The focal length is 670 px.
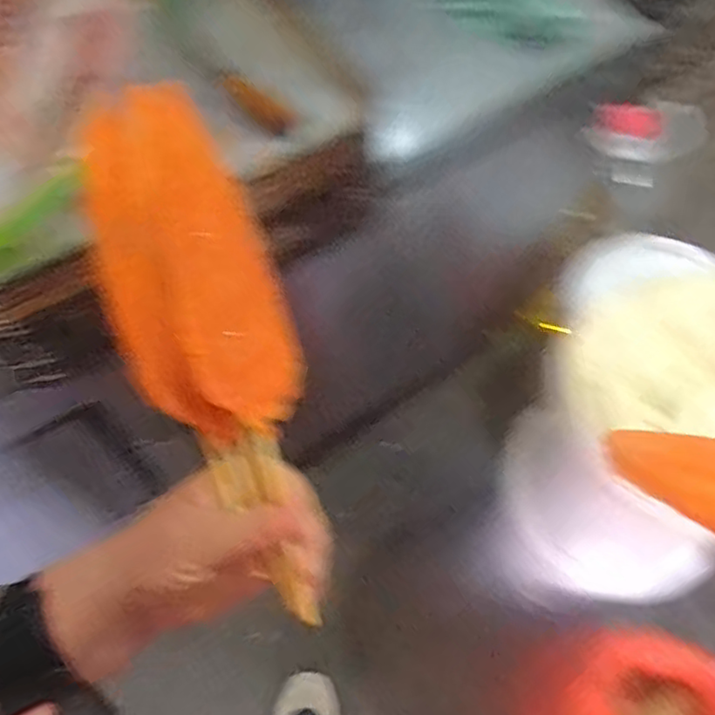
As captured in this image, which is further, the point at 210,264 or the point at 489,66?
the point at 489,66

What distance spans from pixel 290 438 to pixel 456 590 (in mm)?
432

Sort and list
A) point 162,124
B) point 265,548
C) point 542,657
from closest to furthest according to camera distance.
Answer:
point 265,548
point 162,124
point 542,657

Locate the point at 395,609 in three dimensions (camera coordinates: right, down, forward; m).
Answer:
(0.074, 0.491, 1.294)

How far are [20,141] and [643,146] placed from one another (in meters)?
1.07

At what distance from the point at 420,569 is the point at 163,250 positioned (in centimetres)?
109.7

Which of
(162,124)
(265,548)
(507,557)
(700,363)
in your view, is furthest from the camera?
(507,557)

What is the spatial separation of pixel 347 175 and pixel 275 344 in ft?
0.97

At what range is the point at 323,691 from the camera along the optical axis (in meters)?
1.16

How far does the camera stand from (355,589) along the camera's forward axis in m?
1.33

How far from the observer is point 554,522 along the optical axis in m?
1.25

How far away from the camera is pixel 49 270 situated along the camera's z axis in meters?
0.51

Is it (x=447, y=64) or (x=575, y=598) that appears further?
(x=575, y=598)

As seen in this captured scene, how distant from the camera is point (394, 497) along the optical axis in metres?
1.39

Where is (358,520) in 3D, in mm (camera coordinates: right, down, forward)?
(3, 340, 1384)

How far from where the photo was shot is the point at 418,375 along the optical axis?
134.6 centimetres

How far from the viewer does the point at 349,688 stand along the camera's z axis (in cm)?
124.7

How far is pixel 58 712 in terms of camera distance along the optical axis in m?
0.32

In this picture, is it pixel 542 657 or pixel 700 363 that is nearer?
pixel 700 363

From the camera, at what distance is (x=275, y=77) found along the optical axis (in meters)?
0.68

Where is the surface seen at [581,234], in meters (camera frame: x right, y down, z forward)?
(0.448, -0.247, 1.334)

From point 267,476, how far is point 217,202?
0.469 ft

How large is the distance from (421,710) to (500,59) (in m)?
1.07
